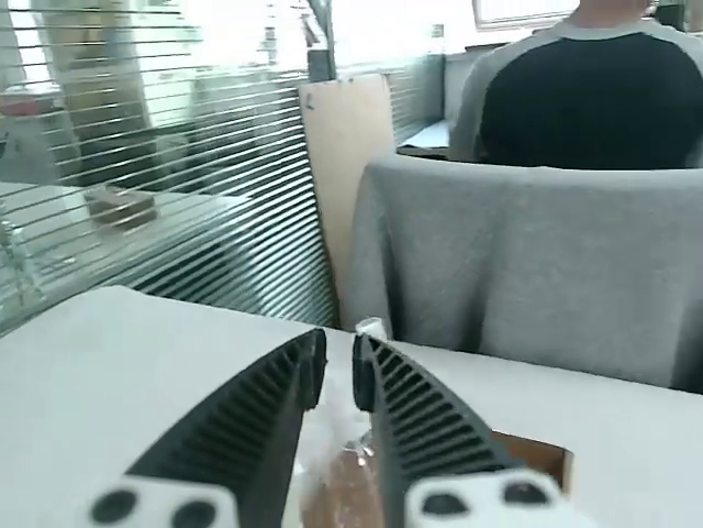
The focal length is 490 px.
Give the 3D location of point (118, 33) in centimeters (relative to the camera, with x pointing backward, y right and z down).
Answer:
(-76.6, -37.4, -35.5)

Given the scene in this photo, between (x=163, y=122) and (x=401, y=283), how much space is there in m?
0.532

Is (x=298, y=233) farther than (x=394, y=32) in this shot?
No

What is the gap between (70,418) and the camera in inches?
18.95

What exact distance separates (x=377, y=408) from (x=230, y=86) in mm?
973

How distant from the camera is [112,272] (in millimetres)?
809

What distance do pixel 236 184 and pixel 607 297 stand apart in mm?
751

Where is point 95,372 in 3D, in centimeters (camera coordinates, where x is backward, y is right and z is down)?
(-54.9, -29.3, 11.9)

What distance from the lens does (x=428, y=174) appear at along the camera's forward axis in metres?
0.531

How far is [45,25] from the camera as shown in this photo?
2.224 feet

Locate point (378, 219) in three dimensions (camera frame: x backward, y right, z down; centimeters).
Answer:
(-58.8, 2.1, -5.3)

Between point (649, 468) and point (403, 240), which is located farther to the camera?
point (403, 240)

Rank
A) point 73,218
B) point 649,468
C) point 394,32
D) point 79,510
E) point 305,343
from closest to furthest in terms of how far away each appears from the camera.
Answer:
1. point 79,510
2. point 305,343
3. point 649,468
4. point 73,218
5. point 394,32

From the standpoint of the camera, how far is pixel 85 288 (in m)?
0.770

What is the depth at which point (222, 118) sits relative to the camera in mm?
961

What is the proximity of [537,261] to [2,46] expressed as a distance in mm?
713

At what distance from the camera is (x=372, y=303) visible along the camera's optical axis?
62.2 centimetres

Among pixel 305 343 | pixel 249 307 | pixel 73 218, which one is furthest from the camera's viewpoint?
pixel 249 307

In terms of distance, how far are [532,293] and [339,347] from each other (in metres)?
0.214

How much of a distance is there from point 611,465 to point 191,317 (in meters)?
0.494

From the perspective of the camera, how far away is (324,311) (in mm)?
1317

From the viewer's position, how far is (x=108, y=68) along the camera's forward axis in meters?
0.762

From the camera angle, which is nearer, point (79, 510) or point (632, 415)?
point (79, 510)
